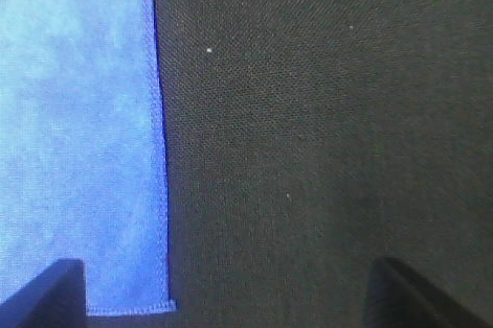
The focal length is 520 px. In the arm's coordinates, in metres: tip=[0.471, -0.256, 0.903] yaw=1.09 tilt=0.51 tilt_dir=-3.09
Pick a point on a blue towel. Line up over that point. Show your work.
Blue towel: pixel (28, 143)
Going straight down, the gripper lands at: (299, 242)
Offset right in the picture ~ -0.164 m
Offset up in the picture ~ 0.055 m
Picture right, in the arm's axes = (cos(yaw), sin(yaw)) = (cos(1.09), sin(1.09)) = (0.462, 0.887)
Picture up, in the arm's axes = (-sin(yaw), cos(yaw)) = (-0.887, 0.462)
Move = offset right * picture right + offset up * picture up = -0.164 * (0.462, 0.887) + 0.055 * (-0.887, 0.462) = (-0.125, -0.120) m
Goal = tip + move = (0.471, -0.256) + (-0.125, -0.120) = (0.346, -0.376) m
Length of the move = sqrt((-0.125)**2 + (-0.120)**2) = 0.173 m
Lined up before moving (within 0.02 m)? 0.173 >= 0.02, so no
